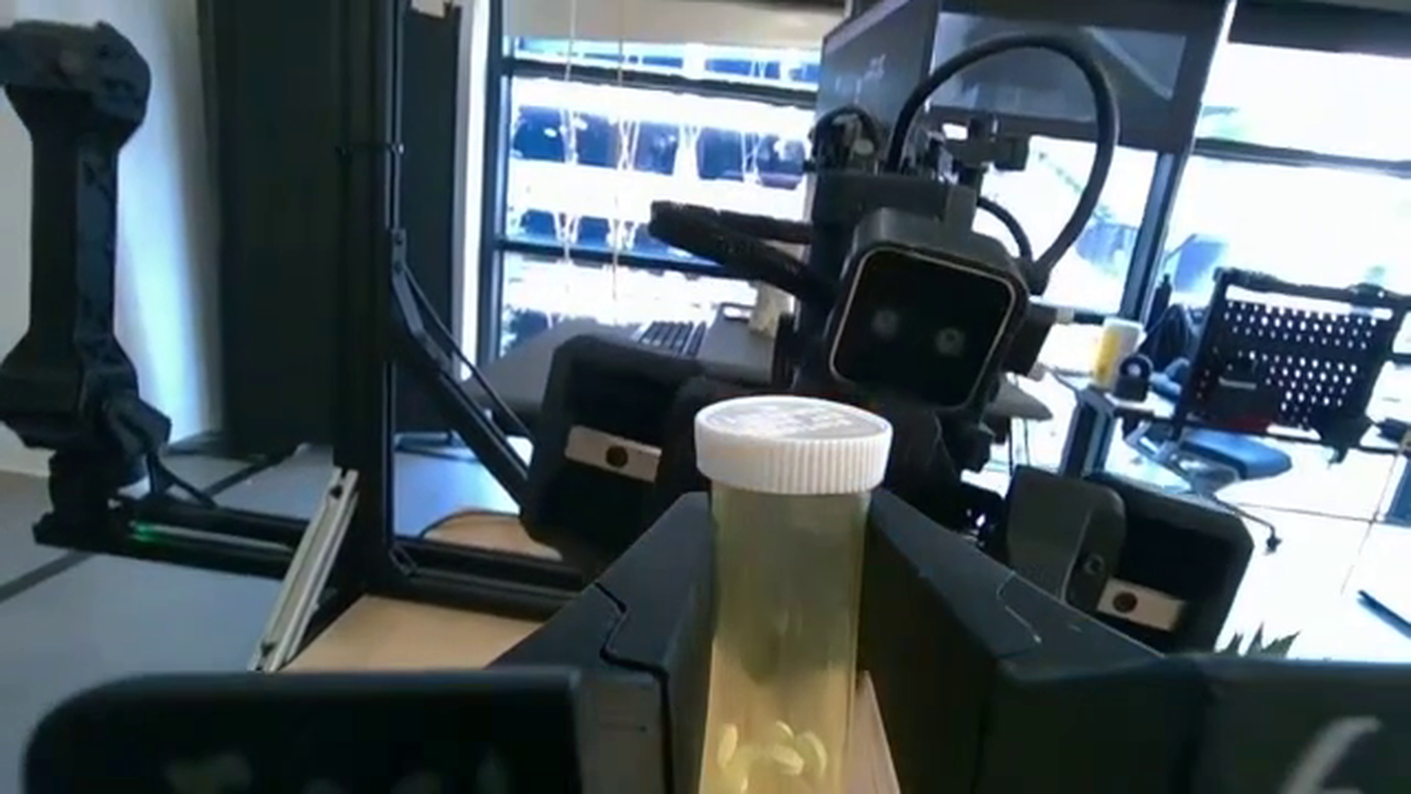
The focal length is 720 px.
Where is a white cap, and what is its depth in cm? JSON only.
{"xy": [781, 444], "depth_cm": 9.2}
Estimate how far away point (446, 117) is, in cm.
302.7
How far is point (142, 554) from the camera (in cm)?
59.1
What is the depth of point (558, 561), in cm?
62.6
